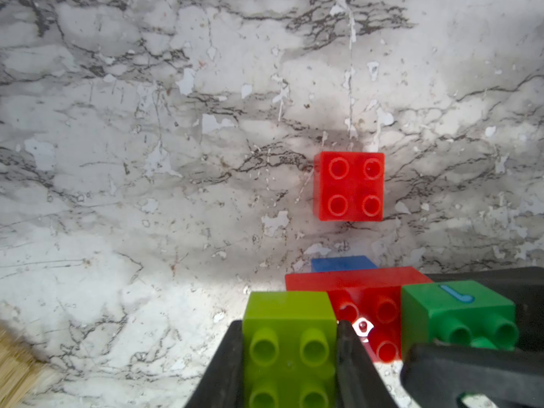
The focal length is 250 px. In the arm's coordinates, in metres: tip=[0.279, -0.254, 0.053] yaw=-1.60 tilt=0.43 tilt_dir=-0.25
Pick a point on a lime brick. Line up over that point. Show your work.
Lime brick: at (288, 347)
Spot straight below the gripper: (285, 331)
Offset right in the picture: about -0.001 m
Offset up in the picture: about 0.005 m (measured parallel to the ground, though from here the point appears below the landing spot)
Picture right, in the arm's axes = (cos(yaw), sin(yaw)) = (cos(-1.60), sin(-1.60)) = (-0.029, -1.000)
Picture up, in the arm's axes = (-sin(yaw), cos(yaw)) = (1.000, -0.029)
Move = offset right * picture right + offset up * picture up = -0.001 * (-0.029, -1.000) + 0.005 * (1.000, -0.029) = (0.005, 0.001) m
Target = tip + move = (0.279, -0.254) + (0.005, 0.001) = (0.284, -0.253) m
Length of the move = sqrt(0.005^2 + 0.001^2) = 0.005 m
Lined up already (within 0.02 m)? 0.005 < 0.02, so yes
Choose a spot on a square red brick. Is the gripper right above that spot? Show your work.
Square red brick: at (349, 185)
Spot straight below the gripper: (285, 331)
Offset right in the picture: about 0.032 m
Offset up in the picture: about 0.051 m
Picture right, in the arm's axes = (cos(yaw), sin(yaw)) = (cos(-1.60), sin(-1.60)) = (-0.029, -1.000)
Picture up, in the arm's axes = (-sin(yaw), cos(yaw)) = (1.000, -0.029)
Move = offset right * picture right + offset up * picture up = 0.032 * (-0.029, -1.000) + 0.051 * (1.000, -0.029) = (0.050, -0.033) m
Target = tip + move = (0.279, -0.254) + (0.050, -0.033) = (0.329, -0.287) m
Length of the move = sqrt(0.050^2 + (-0.033)^2) = 0.060 m
Lined up (within 0.02 m)? 0.060 >= 0.02, so no
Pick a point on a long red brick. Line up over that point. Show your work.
Long red brick: at (357, 284)
Spot straight below the gripper: (285, 331)
Offset right in the picture: about 0.031 m
Offset up in the picture: about 0.013 m
Picture right, in the arm's axes = (cos(yaw), sin(yaw)) = (cos(-1.60), sin(-1.60)) = (-0.029, -1.000)
Picture up, in the arm's axes = (-sin(yaw), cos(yaw)) = (1.000, -0.029)
Move = offset right * picture right + offset up * picture up = 0.031 * (-0.029, -1.000) + 0.013 * (1.000, -0.029) = (0.012, -0.031) m
Target = tip + move = (0.279, -0.254) + (0.012, -0.031) = (0.291, -0.285) m
Length of the move = sqrt(0.012^2 + (-0.031)^2) = 0.033 m
Lined up already (within 0.02 m)? 0.033 >= 0.02, so no
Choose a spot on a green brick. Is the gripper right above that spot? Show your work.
Green brick: at (457, 317)
Spot straight below the gripper: (285, 331)
Offset right in the picture: about 0.054 m
Offset up in the picture: about 0.012 m
Picture right, in the arm's axes = (cos(yaw), sin(yaw)) = (cos(-1.60), sin(-1.60)) = (-0.029, -1.000)
Picture up, in the arm's axes = (-sin(yaw), cos(yaw)) = (1.000, -0.029)
Move = offset right * picture right + offset up * picture up = 0.054 * (-0.029, -1.000) + 0.012 * (1.000, -0.029) = (0.010, -0.054) m
Target = tip + move = (0.279, -0.254) + (0.010, -0.054) = (0.289, -0.308) m
Length of the move = sqrt(0.010^2 + (-0.054)^2) = 0.055 m
Lined up (within 0.02 m)? 0.055 >= 0.02, so no
